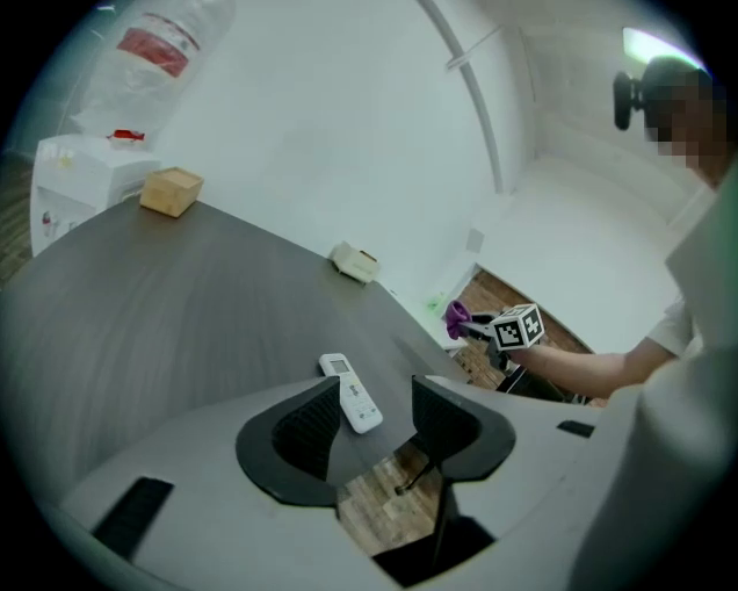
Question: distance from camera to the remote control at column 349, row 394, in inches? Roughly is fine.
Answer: 9 in

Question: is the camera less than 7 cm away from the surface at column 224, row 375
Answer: nope

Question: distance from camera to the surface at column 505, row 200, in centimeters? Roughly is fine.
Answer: 136 cm

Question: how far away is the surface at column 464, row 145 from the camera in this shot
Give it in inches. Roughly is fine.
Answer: 32 in

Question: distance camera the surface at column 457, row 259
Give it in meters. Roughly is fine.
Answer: 1.58 m

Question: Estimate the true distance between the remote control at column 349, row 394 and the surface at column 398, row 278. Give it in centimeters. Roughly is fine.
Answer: 109 cm

